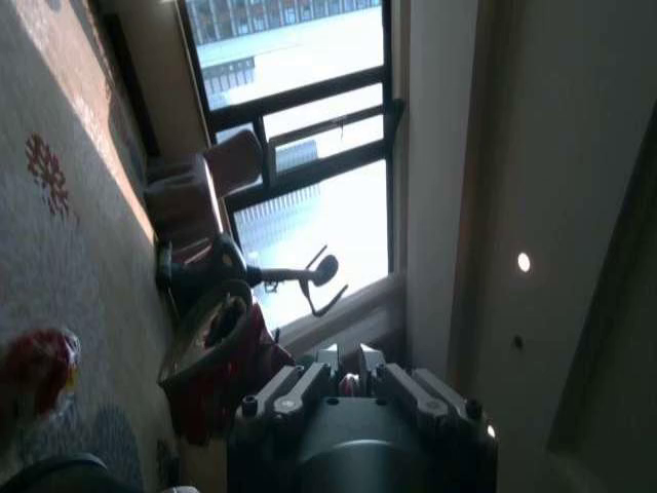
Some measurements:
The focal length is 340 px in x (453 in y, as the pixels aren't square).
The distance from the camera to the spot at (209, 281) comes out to 2.21 meters.
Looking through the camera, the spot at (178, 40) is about 2.40 meters away.
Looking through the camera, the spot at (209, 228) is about 2.42 meters away.
